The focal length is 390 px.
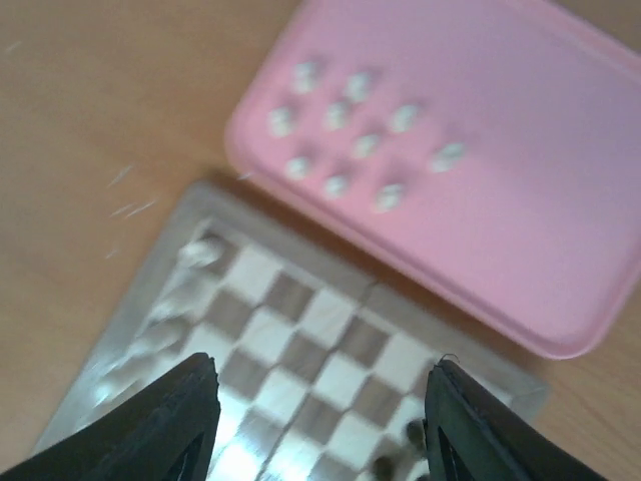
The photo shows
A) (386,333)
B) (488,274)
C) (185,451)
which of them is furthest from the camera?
(488,274)

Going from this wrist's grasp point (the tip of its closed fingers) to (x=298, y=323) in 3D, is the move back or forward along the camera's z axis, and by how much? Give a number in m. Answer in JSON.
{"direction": "forward", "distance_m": 0.173}

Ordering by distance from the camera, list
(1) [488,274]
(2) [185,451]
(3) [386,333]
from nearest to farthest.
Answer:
1. (2) [185,451]
2. (3) [386,333]
3. (1) [488,274]

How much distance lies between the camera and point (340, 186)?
28.9 cm

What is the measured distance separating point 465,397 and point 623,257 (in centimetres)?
29.3

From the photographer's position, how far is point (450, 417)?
0.267 ft

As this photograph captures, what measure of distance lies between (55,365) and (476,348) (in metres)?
0.310

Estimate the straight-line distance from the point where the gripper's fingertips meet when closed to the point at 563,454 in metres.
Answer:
0.052

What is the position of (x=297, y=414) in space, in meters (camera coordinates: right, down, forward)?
(-0.016, 0.119, 0.267)

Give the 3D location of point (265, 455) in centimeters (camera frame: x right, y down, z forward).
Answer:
(-3.8, 14.7, 26.6)

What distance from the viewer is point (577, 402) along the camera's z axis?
0.948 ft

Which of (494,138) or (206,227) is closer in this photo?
(206,227)

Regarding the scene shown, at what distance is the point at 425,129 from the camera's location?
0.291 metres

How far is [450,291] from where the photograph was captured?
11.29 inches

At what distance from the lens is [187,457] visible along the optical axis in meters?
0.081

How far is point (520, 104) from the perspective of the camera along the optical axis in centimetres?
29.1

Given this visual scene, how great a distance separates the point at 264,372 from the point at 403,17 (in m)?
0.277

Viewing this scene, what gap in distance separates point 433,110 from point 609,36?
0.143m

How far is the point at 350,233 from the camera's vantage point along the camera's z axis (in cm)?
28.2

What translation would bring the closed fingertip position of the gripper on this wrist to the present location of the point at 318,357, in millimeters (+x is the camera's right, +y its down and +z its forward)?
(-2, 46, 172)

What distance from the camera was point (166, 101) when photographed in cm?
29.6

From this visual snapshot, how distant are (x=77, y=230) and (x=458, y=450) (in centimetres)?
30.7

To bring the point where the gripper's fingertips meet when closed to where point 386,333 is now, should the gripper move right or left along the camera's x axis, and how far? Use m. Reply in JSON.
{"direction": "right", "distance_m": 0.043}

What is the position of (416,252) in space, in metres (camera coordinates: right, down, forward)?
(0.070, 0.009, 0.290)

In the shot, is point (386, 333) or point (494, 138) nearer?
point (386, 333)

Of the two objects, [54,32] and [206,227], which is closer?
[206,227]

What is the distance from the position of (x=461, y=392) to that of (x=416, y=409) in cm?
21.5
